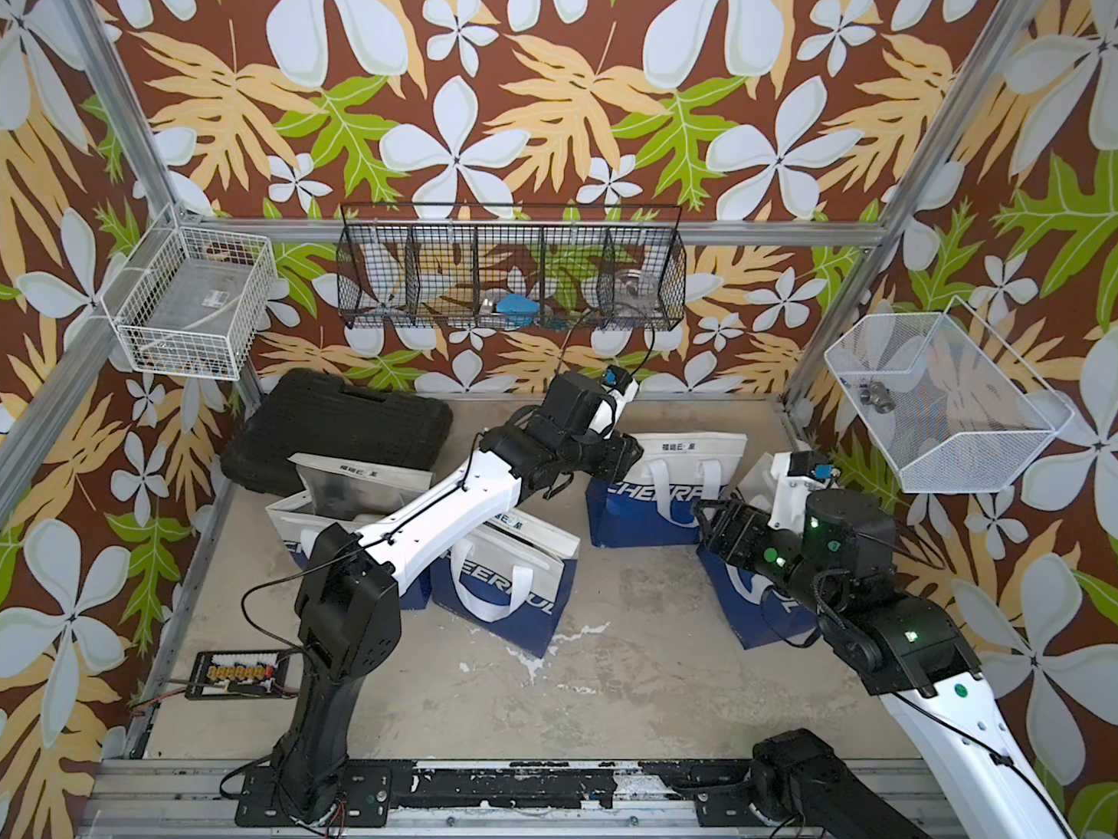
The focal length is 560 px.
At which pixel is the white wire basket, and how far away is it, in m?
(189, 301), 0.864 m
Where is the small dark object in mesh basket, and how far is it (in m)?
(876, 393), 0.864 m
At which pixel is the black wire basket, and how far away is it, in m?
(428, 267), 0.997 m
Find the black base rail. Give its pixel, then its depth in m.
(658, 792), 0.773 m
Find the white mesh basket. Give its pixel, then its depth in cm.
(946, 406), 83.5 cm
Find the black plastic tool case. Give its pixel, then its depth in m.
(306, 414), 1.122 m
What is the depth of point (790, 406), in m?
1.267
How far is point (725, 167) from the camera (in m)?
0.887
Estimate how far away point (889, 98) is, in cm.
81.2
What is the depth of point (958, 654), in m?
0.455
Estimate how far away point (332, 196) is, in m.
0.920
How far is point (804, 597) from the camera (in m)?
0.550
